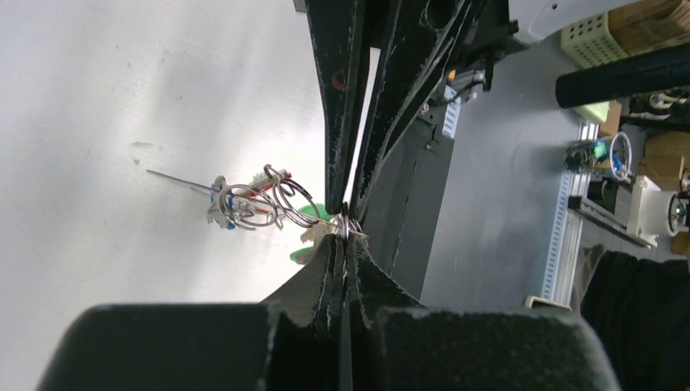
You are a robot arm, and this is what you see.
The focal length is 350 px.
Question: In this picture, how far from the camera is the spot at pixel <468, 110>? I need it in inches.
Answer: 22.1

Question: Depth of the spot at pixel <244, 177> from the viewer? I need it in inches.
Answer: 14.6

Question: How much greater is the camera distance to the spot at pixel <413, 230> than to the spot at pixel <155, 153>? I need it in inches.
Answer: 6.9

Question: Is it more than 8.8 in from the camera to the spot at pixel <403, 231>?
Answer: yes

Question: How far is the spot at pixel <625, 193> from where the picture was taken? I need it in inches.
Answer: 34.7

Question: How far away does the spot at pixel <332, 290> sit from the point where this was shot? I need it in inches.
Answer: 3.6

